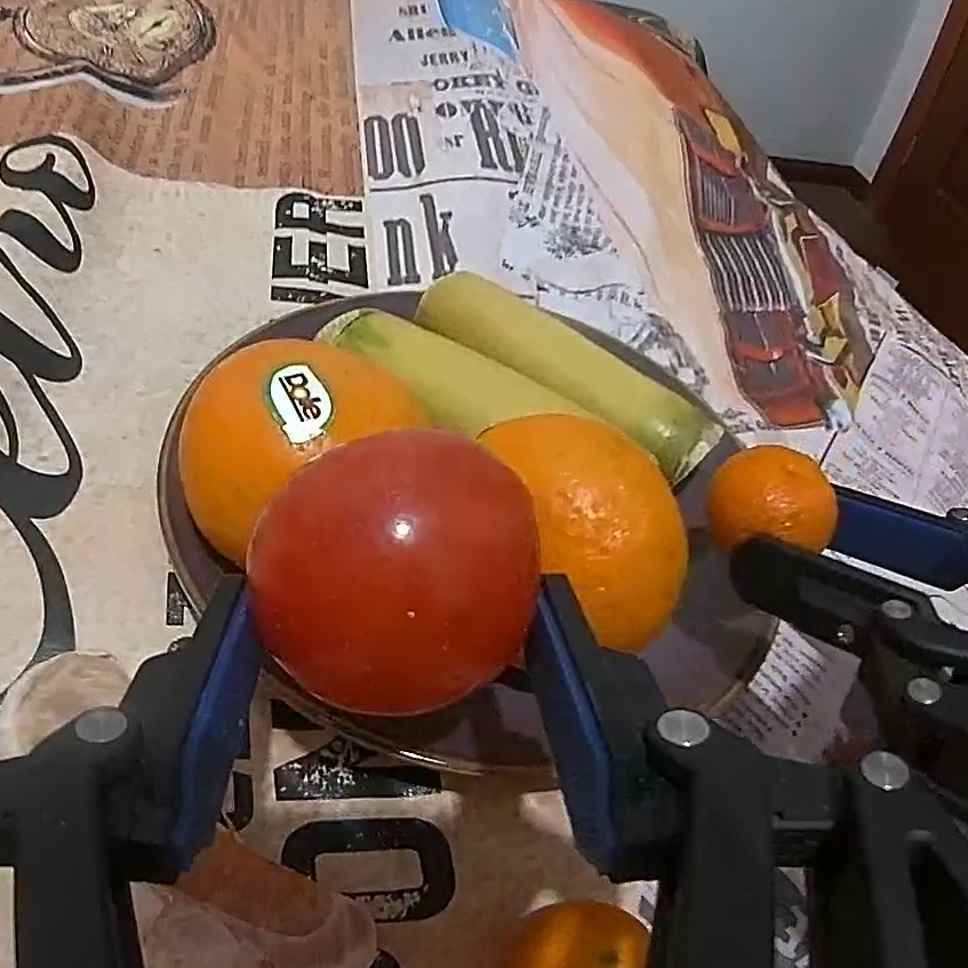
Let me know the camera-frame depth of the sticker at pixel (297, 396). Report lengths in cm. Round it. Around 15 centimetres
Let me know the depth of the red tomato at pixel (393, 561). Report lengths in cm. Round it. Around 10 centimetres
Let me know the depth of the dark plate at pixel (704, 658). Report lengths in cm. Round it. Around 17 centimetres
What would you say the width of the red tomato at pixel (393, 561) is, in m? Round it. Around 0.04 metres
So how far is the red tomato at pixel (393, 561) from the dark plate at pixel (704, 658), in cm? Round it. Around 12 centimetres
